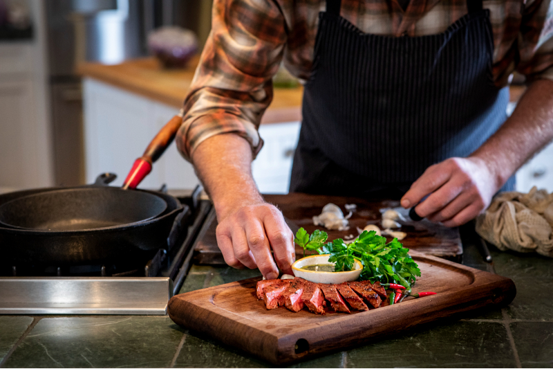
[INFO] length estimate for the small white bowl: 0.09 metres.
[INFO] the red chili pepper located at (420,294) depth estimate: 1.33 metres.
[INFO] the parsley bunch located at (368,254) / the steak slice located at (351,298) distance: 0.08 metres.
